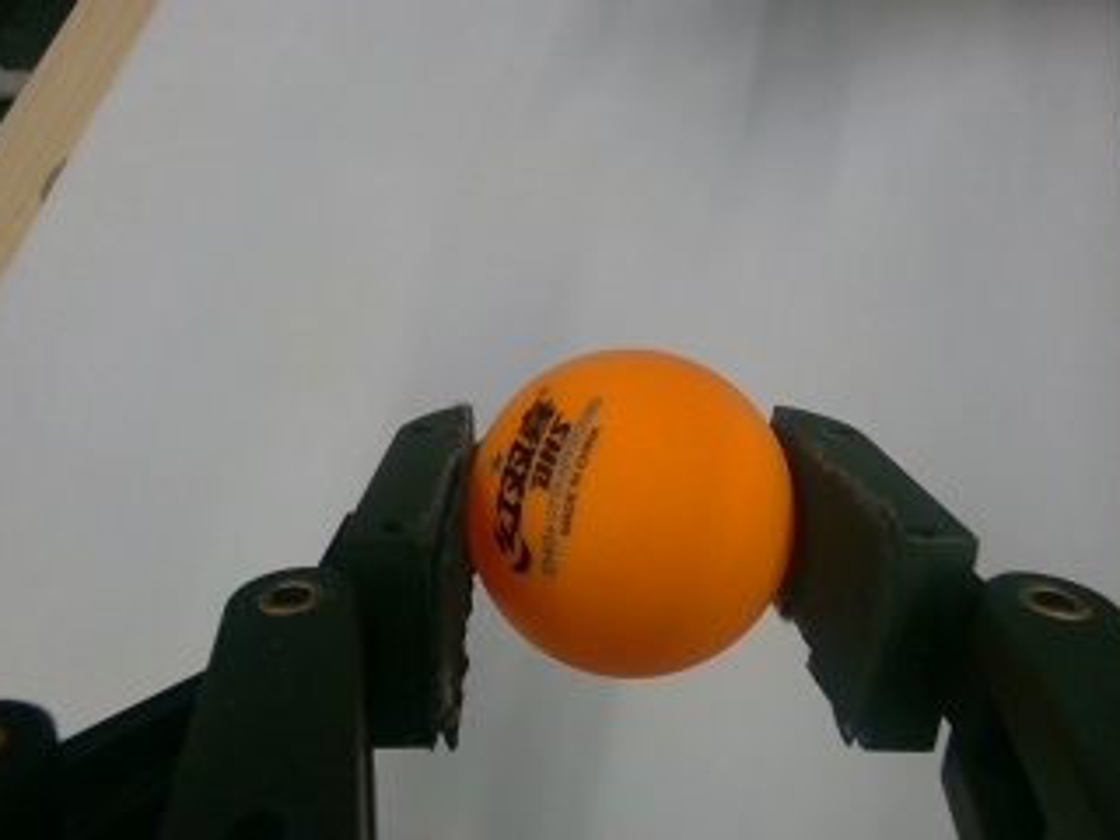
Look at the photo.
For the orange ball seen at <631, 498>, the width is 34 millimeters.
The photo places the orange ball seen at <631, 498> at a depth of 71 millimeters.
